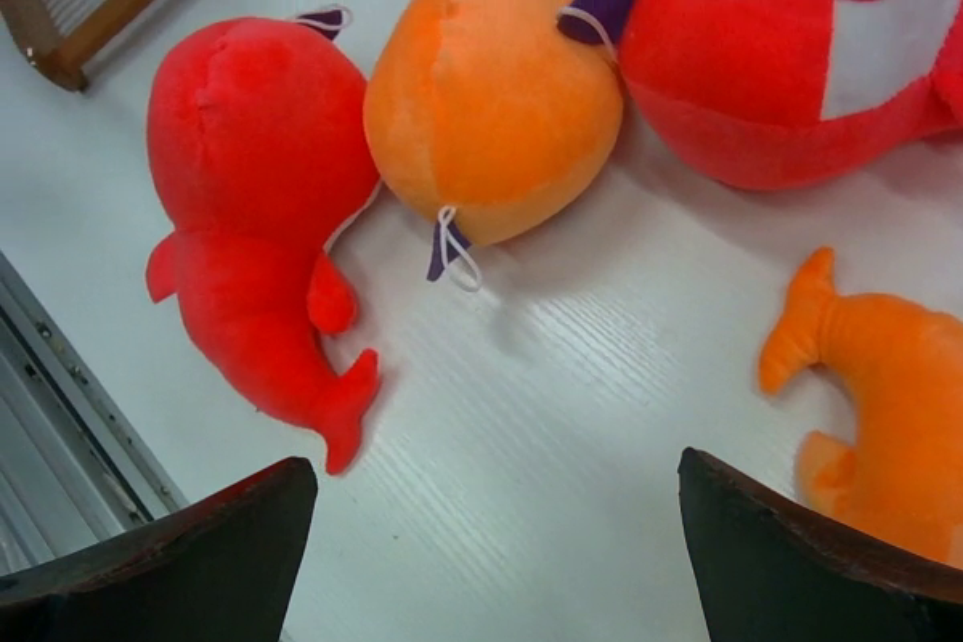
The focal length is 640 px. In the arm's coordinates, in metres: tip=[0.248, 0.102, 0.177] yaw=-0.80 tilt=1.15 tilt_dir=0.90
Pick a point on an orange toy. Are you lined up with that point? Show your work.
Orange toy: pixel (933, 477)
Spot straight below the gripper: (597, 511)
Offset right in the picture: about 0.119 m
Offset up in the picture: about 0.003 m
Picture right, in the arm's axes = (cos(yaw), sin(yaw)) = (cos(-0.80), sin(-0.80)) = (0.697, -0.717)
Picture up, in the arm's axes = (-sin(yaw), cos(yaw)) = (0.717, 0.697)
Move = offset right * picture right + offset up * picture up = 0.119 * (0.697, -0.717) + 0.003 * (0.717, 0.697) = (0.085, -0.083) m
Target = tip + move = (0.248, 0.102) + (0.085, -0.083) = (0.333, 0.019) m
Distance to move = sqrt(0.085^2 + (-0.083)^2) = 0.119 m
Lined up (within 0.02 m)? 0.119 >= 0.02, so no
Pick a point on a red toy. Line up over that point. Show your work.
Red toy: pixel (772, 92)
Spot straight below the gripper: (597, 511)
Offset right in the picture: about 0.081 m
Offset up in the picture: about 0.132 m
Picture right, in the arm's axes = (cos(yaw), sin(yaw)) = (cos(-0.80), sin(-0.80)) = (0.697, -0.717)
Picture up, in the arm's axes = (-sin(yaw), cos(yaw)) = (0.717, 0.697)
Move = offset right * picture right + offset up * picture up = 0.081 * (0.697, -0.717) + 0.132 * (0.717, 0.697) = (0.151, 0.034) m
Target = tip + move = (0.248, 0.102) + (0.151, 0.034) = (0.399, 0.136) m
Distance to move = sqrt(0.151^2 + 0.034^2) = 0.155 m
Lined up before moving (within 0.02 m)? 0.155 >= 0.02, so no
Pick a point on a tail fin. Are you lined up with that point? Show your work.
Tail fin: pixel (790, 350)
Spot straight below the gripper: (597, 511)
Offset right in the picture: about 0.088 m
Offset up in the picture: about 0.064 m
Picture right, in the arm's axes = (cos(yaw), sin(yaw)) = (cos(-0.80), sin(-0.80)) = (0.697, -0.717)
Picture up, in the arm's axes = (-sin(yaw), cos(yaw)) = (0.717, 0.697)
Move = offset right * picture right + offset up * picture up = 0.088 * (0.697, -0.717) + 0.064 * (0.717, 0.697) = (0.107, -0.018) m
Target = tip + move = (0.248, 0.102) + (0.107, -0.018) = (0.355, 0.084) m
Distance to move = sqrt(0.107^2 + (-0.018)^2) = 0.109 m
Lined up (within 0.02 m)? 0.109 >= 0.02, so no
